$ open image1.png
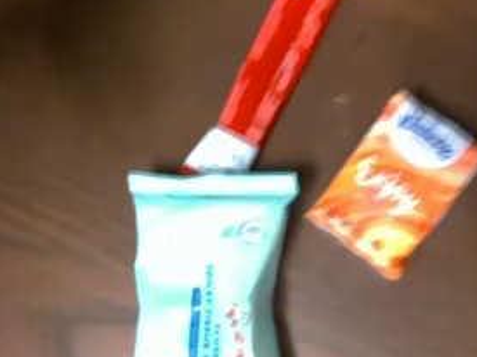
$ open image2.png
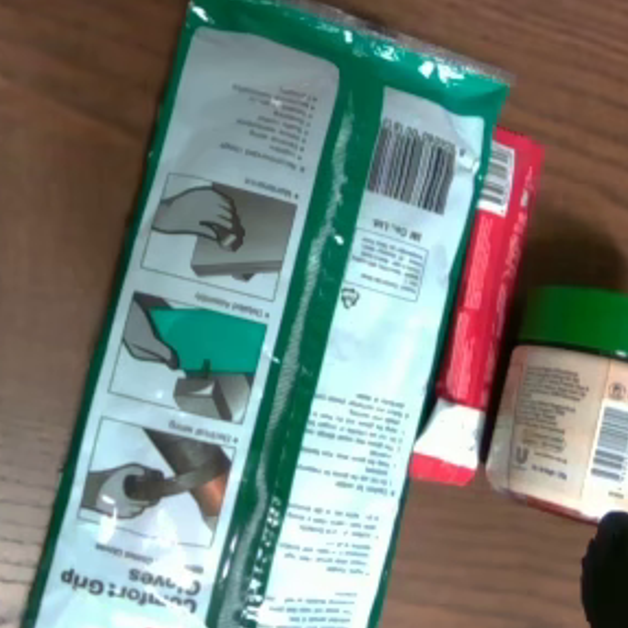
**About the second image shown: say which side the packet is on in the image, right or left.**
Left

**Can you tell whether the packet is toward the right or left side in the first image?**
Right

